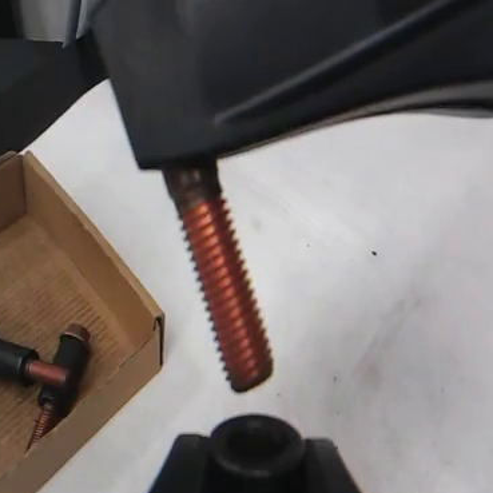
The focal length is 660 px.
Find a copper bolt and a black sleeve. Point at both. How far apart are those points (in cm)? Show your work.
Copper bolt: pixel (222, 286), depth ≈ 10.4 cm
Black sleeve: pixel (254, 448), depth ≈ 10.4 cm
Offset across the image ≈ 2.6 cm
Depth offset = 10.4 - 10.4 = 0.0 cm
Straight-line distance = sqrt(offset across the image^2 + depth offset^2) = sqrt(2.6^2 + 0.0^2) = 2.6 cm
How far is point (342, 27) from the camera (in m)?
0.091
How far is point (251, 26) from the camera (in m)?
0.093
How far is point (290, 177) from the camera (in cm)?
45.9
